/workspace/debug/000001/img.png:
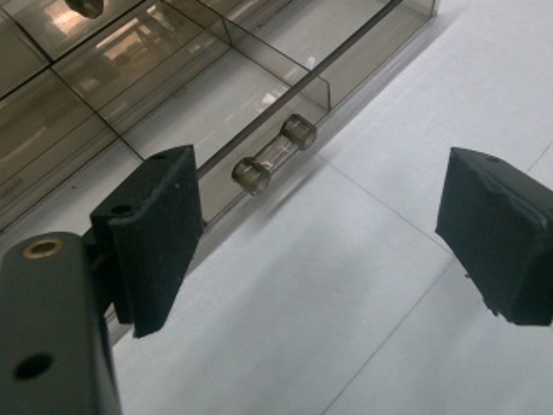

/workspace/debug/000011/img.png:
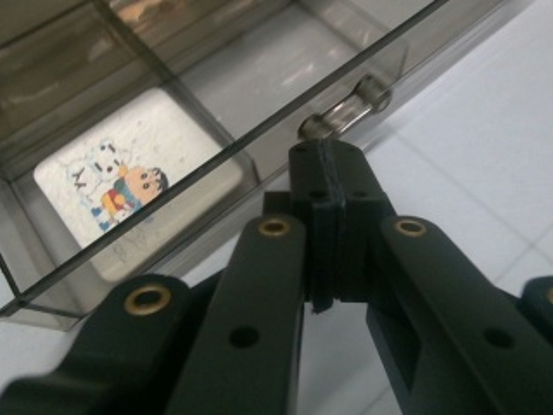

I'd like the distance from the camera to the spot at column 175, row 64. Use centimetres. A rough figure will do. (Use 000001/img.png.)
19 centimeters

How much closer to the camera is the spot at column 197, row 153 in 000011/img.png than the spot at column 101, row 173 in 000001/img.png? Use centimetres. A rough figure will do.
3 centimeters

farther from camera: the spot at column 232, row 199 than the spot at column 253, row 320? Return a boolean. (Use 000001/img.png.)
true

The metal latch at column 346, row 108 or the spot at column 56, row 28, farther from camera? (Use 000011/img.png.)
the spot at column 56, row 28

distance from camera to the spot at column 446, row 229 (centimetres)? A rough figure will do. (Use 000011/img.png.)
12 centimeters

